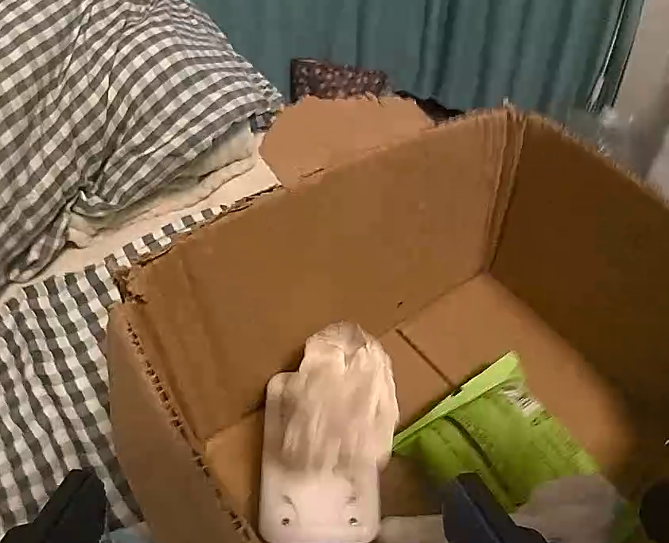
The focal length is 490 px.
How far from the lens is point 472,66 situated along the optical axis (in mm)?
2045

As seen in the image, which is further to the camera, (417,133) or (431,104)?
(431,104)

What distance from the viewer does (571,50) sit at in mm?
1647

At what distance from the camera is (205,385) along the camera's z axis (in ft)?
0.861

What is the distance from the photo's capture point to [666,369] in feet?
0.908

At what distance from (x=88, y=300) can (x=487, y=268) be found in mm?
328

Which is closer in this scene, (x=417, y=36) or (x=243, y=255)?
(x=243, y=255)

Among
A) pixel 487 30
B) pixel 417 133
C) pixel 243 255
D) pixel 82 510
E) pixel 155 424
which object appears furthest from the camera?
pixel 487 30

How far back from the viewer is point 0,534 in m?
0.220

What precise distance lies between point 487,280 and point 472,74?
1.978 meters

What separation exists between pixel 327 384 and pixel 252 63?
167.7 centimetres

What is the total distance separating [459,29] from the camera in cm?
194.9

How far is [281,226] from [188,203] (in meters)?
0.262

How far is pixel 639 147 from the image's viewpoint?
137.2 centimetres

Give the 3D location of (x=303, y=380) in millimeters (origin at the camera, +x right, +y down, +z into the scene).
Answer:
(-18, 64, 282)

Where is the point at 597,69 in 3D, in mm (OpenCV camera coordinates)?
(1032, -814, 1597)

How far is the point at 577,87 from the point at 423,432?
1.933 m

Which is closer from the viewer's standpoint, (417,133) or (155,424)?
(155,424)

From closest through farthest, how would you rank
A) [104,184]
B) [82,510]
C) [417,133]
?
[82,510]
[417,133]
[104,184]

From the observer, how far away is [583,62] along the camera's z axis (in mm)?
1649

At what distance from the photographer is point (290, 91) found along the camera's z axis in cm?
189.8

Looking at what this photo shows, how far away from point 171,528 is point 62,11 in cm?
43.2

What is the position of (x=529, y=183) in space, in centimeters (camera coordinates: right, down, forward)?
(13.9, -6.6, 32.8)
